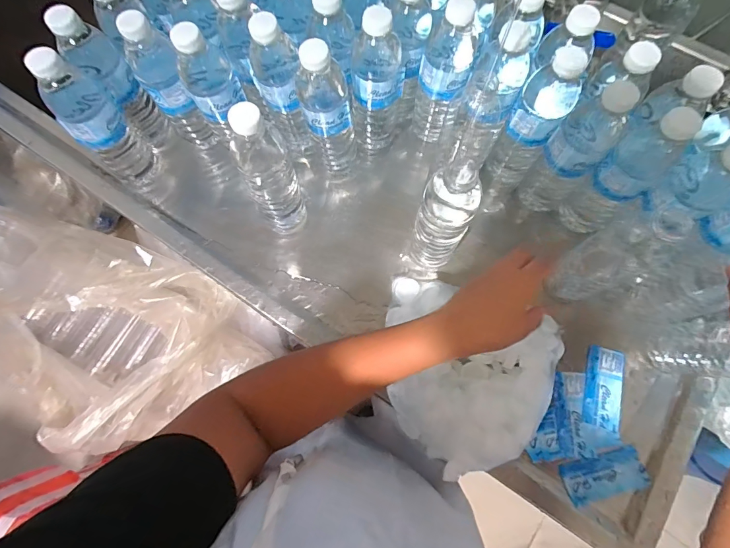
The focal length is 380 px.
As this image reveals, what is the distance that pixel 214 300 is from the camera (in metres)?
0.828

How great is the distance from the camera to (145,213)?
560 mm

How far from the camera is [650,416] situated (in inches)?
18.47

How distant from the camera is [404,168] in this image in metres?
0.628

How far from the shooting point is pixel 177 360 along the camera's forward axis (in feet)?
2.406

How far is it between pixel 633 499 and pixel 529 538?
3.142ft

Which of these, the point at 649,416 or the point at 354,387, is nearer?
the point at 354,387

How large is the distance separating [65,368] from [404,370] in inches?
36.49

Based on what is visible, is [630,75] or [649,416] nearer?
[630,75]

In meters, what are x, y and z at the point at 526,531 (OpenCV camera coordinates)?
(0.508, 0.809, 1.205)

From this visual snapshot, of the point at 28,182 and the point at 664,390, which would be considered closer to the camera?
the point at 664,390

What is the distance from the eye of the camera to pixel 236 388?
336mm

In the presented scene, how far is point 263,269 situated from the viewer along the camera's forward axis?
53.9 centimetres

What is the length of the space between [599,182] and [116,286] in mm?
922

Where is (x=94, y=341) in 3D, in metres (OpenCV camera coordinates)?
(-0.630, 0.156, 0.892)

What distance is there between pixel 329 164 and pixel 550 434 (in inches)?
18.35

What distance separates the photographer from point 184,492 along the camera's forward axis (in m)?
0.228

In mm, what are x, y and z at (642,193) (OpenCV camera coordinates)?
(323, -93, 446)

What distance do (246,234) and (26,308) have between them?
58.4 centimetres

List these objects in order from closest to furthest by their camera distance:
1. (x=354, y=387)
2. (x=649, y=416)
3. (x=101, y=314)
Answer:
(x=354, y=387)
(x=649, y=416)
(x=101, y=314)

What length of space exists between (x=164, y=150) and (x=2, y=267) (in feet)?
1.289

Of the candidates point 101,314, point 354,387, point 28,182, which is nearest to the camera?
point 354,387

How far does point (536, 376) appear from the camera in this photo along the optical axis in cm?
42.7
